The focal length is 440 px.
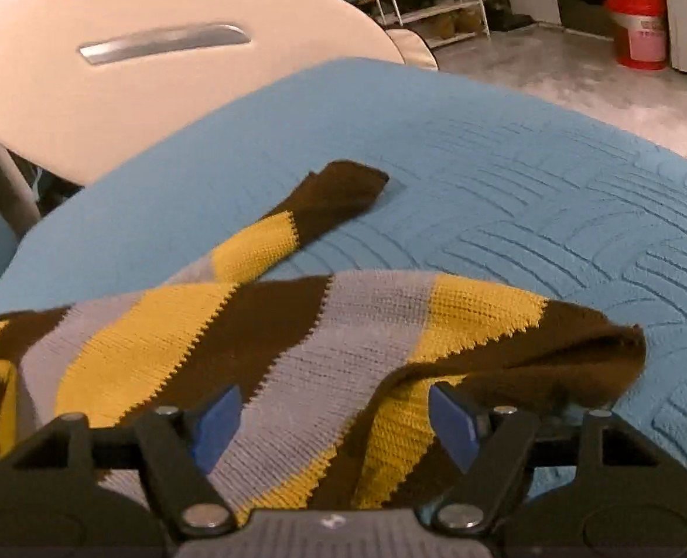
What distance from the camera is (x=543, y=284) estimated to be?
28.2 centimetres

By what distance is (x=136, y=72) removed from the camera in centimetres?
83.0

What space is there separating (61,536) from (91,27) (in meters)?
1.039

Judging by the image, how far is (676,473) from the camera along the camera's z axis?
0.180 ft

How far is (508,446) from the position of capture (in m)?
0.076

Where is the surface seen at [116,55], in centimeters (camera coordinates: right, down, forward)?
(-50.5, -50.9, 79.1)

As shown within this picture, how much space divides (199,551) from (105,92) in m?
1.042

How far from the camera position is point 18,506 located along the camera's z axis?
0.155 feet

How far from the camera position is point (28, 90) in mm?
735

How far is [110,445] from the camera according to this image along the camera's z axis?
77 mm

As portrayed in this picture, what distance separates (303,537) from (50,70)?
1.073 meters

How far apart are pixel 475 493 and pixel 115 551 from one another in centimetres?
5.5

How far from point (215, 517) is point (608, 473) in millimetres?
64

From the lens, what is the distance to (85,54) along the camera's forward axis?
75.6 cm

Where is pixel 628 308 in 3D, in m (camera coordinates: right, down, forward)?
(0.189, 0.018, 0.244)

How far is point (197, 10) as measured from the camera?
800mm

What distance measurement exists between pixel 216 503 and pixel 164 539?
0.011m

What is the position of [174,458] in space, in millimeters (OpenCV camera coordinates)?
(-31, 33, 71)
